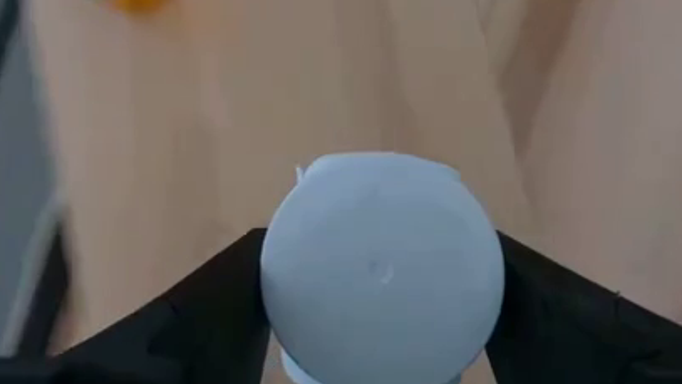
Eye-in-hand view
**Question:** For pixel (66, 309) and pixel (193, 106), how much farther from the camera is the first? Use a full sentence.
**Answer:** Pixel (66, 309) sits deeper in the scene than pixel (193, 106), by 0.183 m.

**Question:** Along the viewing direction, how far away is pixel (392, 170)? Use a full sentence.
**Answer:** The camera is separated from pixel (392, 170) by 0.086 m.

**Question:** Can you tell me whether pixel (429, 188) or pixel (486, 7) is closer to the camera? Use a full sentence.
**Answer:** Between pixel (429, 188) and pixel (486, 7), the one closer to the camera is pixel (429, 188).

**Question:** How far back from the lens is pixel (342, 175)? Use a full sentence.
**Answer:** Pixel (342, 175) appears at a camera distance of 0.086 m.

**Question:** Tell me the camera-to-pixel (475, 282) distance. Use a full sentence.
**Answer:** From the lens, pixel (475, 282) is about 0.084 m away.

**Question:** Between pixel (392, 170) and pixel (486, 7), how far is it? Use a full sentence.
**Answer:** The vector from pixel (486, 7) to pixel (392, 170) has a length of 0.294 m.

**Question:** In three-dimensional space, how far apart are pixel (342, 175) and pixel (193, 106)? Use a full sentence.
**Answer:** The 3D distance between pixel (342, 175) and pixel (193, 106) comes to 0.160 m.

